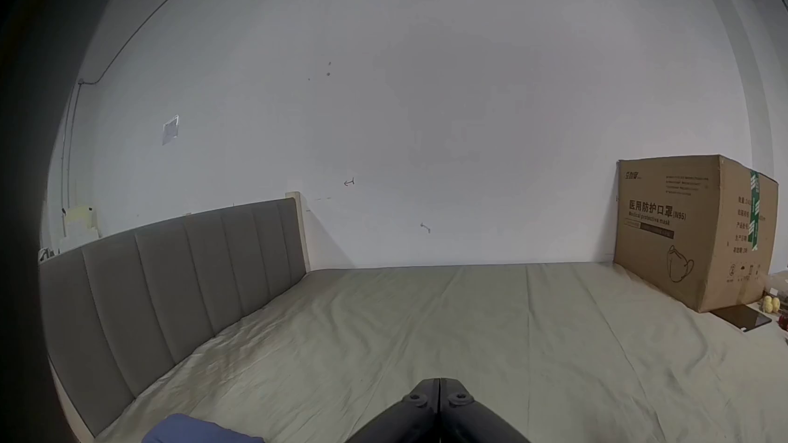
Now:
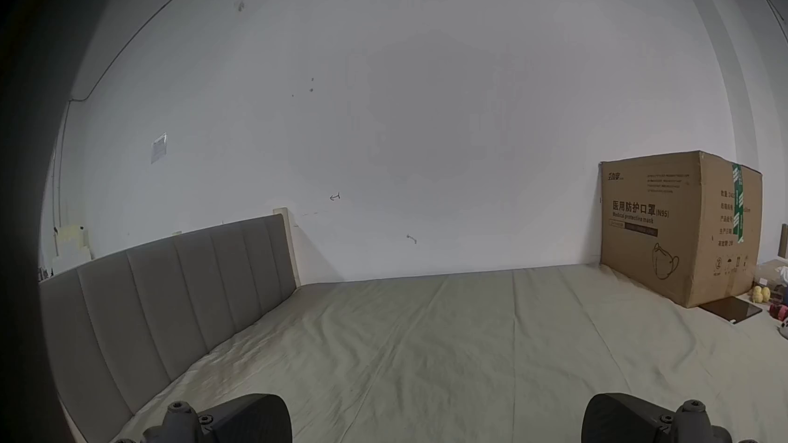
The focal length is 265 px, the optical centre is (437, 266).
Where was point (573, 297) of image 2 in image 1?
[587, 294]
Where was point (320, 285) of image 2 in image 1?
[331, 271]
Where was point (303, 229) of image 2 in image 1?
[316, 214]
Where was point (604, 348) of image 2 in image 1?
[618, 347]
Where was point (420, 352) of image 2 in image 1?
[433, 343]
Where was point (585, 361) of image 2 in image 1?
[599, 359]
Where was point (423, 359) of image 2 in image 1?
[436, 350]
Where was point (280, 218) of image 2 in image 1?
[292, 202]
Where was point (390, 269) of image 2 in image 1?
[402, 258]
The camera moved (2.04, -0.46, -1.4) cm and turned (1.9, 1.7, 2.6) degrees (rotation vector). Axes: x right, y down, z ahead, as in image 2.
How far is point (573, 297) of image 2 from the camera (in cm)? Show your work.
In image 1: (587, 294)
Lens distortion: too large to triangulate
Depth by eye ~ 79.2 cm
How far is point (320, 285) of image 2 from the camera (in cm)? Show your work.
In image 1: (331, 271)
Lens distortion: small
Without the rotation = (331, 271) rotated by (-1.9, -1.7, -2.6) degrees = (322, 285)
Shift in x = 322 - 320 = 2 px, too small to triangulate
Depth by eye ~ 116.1 cm
